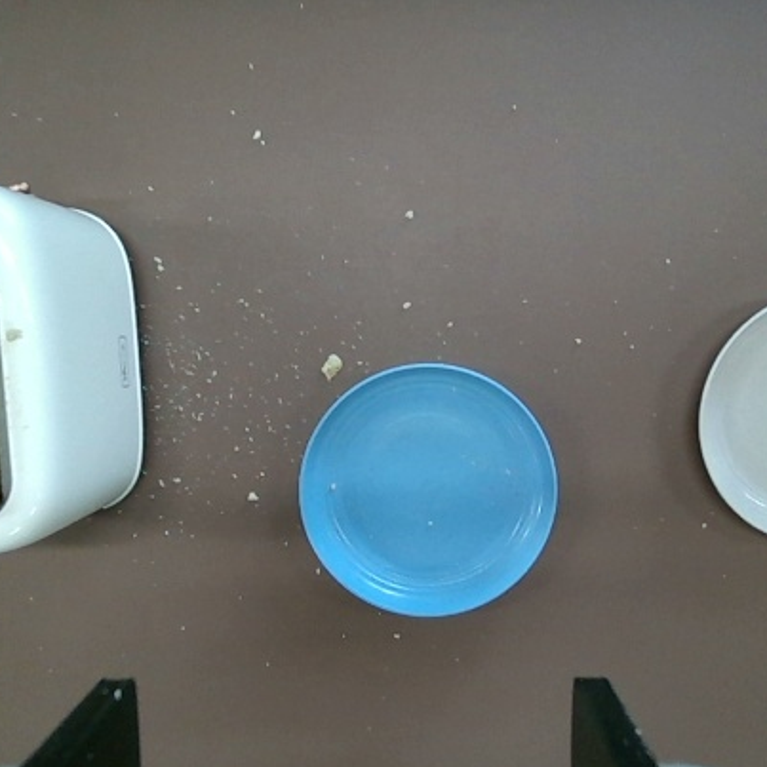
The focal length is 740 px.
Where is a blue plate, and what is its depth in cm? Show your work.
Location: (429, 482)
Endpoints: (301, 490), (556, 490)
Size in pixels = 556 - 301 = 255 px
Physical size ~ 19.7 cm
Distance = focal length * physical size / size in pixels = 740 * 19.7 / 255 = 57.2 cm
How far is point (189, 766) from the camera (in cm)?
61.9
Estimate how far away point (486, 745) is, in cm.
61.5
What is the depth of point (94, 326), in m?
0.49
